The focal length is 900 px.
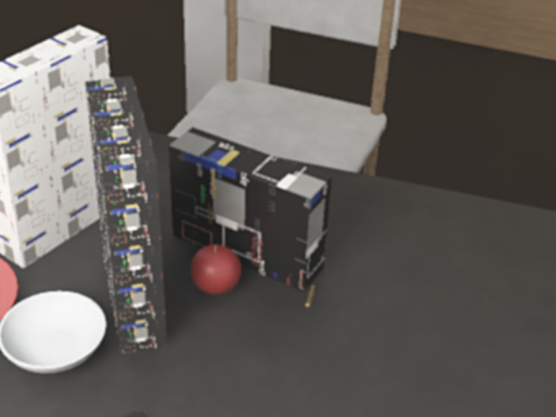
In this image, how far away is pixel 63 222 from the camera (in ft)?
4.180

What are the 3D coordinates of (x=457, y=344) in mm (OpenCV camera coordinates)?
(228, 173, 1165)

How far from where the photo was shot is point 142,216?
1002mm

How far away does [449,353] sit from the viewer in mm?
1151

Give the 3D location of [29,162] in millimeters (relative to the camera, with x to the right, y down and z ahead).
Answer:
(-330, -61, 1169)

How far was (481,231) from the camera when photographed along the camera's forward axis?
1349mm

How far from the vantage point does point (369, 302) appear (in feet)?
4.000

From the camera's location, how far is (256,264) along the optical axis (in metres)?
1.249

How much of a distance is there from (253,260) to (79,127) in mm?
304

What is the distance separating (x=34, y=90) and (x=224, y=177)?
272 mm

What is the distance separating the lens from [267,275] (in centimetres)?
124.9

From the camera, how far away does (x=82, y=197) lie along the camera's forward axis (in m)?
1.287

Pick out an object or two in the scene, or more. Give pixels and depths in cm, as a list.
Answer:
- box (128, 212): 99.4 cm

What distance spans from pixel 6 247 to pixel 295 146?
2.996 ft

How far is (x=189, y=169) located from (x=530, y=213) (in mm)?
535
